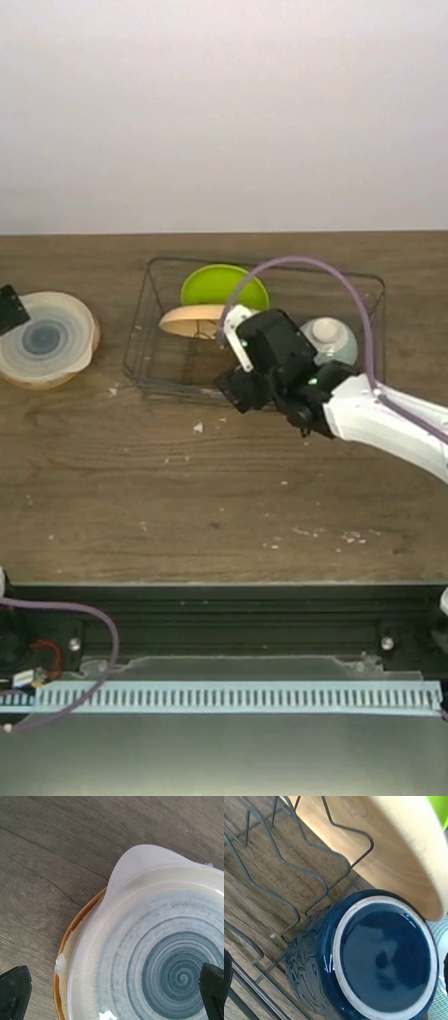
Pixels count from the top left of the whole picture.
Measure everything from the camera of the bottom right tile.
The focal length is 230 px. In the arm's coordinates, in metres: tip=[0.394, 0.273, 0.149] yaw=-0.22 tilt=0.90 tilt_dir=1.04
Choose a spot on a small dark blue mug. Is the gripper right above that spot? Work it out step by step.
Small dark blue mug: at (373, 964)
Where the gripper would land: (317, 964)
Error right in the picture: about 0.031 m
Error up in the picture: about 0.001 m
Picture right, in the arm's axes = (cos(yaw), sin(yaw)) = (cos(-0.22), sin(-0.22)) = (0.976, -0.218)
Picture up, in the arm's axes = (-sin(yaw), cos(yaw)) = (0.218, 0.976)
Move = error right * picture right + error up * picture up = 0.031 * (0.976, -0.218) + 0.001 * (0.218, 0.976) = (0.030, -0.006) m
New position = tip + move = (0.394, 0.273) + (0.030, -0.006) = (0.424, 0.267) m
Length of the move = sqrt(0.030^2 + (-0.006)^2) = 0.031 m
Lined up (within 0.02 m)? 0.031 >= 0.02, so no
